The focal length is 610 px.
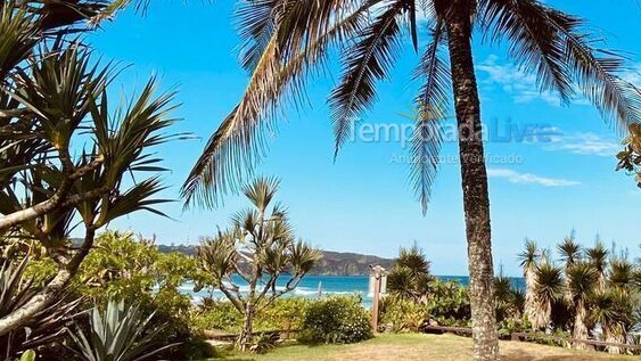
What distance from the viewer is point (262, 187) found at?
16.6 m

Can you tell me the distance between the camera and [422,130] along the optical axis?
9.75 meters

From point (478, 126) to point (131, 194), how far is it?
3.33 metres

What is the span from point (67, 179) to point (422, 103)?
5.64m

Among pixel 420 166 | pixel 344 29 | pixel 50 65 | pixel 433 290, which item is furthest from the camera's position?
pixel 433 290

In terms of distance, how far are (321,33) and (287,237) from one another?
1024 cm

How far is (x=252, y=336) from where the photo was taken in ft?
49.7

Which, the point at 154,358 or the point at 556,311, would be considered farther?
the point at 556,311

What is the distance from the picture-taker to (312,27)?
19.6 feet

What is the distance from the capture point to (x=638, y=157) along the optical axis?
31.5 ft

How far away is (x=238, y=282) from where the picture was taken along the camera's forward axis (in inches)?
697

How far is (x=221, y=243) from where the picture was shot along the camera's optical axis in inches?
639

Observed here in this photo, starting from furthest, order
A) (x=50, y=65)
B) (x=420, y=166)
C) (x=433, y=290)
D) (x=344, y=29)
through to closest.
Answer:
1. (x=433, y=290)
2. (x=420, y=166)
3. (x=344, y=29)
4. (x=50, y=65)

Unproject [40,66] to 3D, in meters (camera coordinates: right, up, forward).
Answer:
(-2.03, 0.89, 5.13)

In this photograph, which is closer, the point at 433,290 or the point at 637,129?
the point at 637,129

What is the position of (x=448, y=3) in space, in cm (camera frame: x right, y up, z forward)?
(136, 187, 623)

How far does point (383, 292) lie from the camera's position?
1995 centimetres

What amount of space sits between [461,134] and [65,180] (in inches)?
141

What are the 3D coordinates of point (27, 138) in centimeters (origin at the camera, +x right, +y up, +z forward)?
(-231, 38, 566)

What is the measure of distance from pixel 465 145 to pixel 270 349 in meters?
10.2

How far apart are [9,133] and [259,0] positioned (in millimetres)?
3124

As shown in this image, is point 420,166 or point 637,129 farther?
point 420,166

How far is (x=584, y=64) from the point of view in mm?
7482
